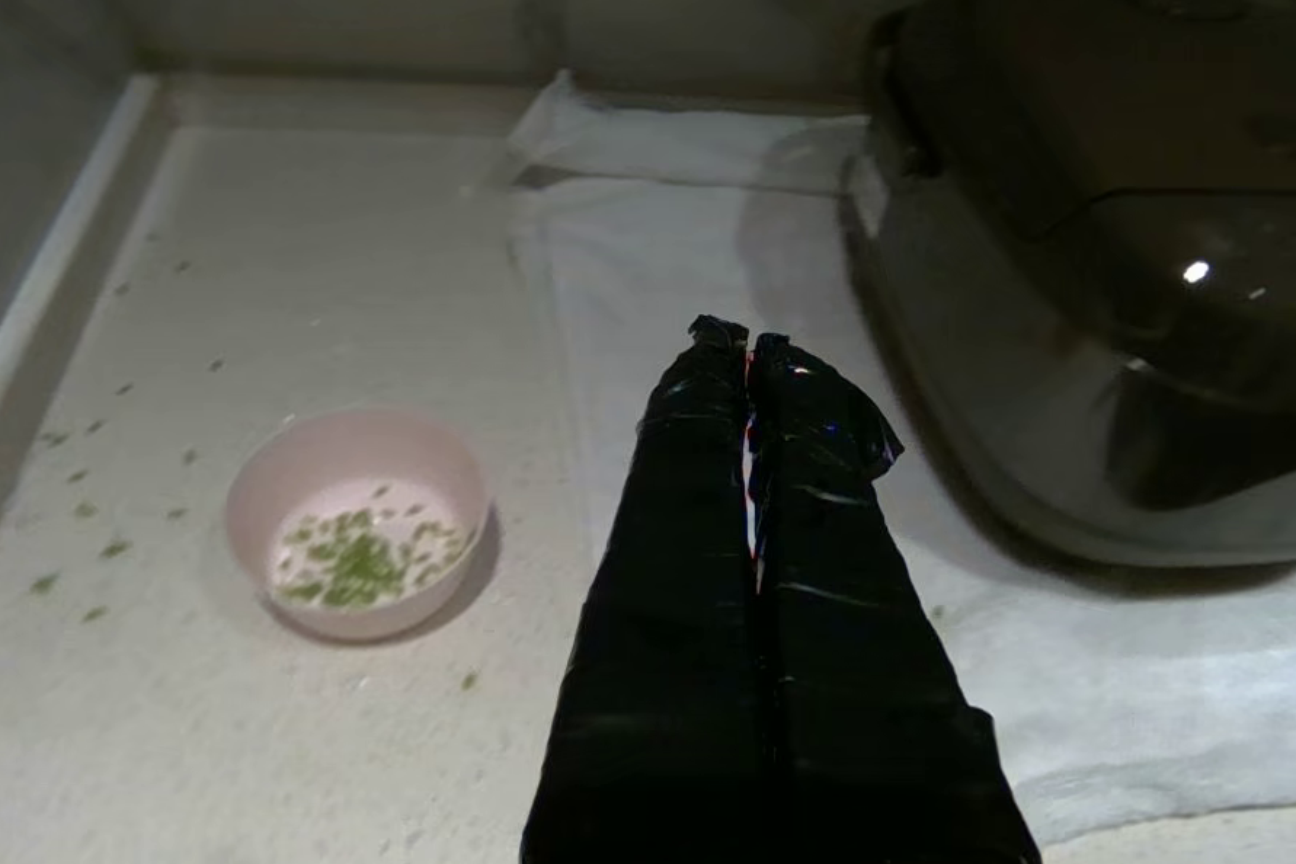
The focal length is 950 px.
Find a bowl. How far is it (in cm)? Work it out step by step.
Location: (358, 501)
Edges: (265, 594), (462, 442)
Span in the image = sqrt((462 - 265)**2 + (594 - 442)**2) = 249 px
Real span ~ 11.9 cm
Distance = focal length * real span / span in the image = 950 * 11.9 / 249 = 45.4 cm
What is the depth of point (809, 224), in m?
0.683
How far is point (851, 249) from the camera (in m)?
0.669
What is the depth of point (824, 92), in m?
0.768
